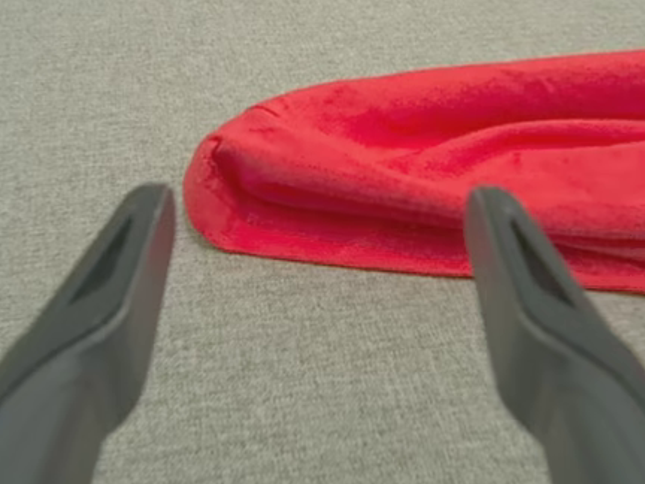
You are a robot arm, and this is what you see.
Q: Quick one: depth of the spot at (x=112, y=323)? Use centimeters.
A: 8.2 centimetres.
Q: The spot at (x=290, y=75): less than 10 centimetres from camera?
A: No.
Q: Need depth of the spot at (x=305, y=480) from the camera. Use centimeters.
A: 16.5 centimetres.
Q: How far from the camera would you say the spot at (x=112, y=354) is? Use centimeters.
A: 8.3 centimetres.
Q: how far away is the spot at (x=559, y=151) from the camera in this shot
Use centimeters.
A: 20.8 centimetres.
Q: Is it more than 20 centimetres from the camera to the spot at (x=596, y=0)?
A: Yes.
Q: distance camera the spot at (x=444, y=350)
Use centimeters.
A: 18.8 centimetres.
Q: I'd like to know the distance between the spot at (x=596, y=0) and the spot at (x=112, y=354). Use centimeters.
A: 31.8 centimetres.
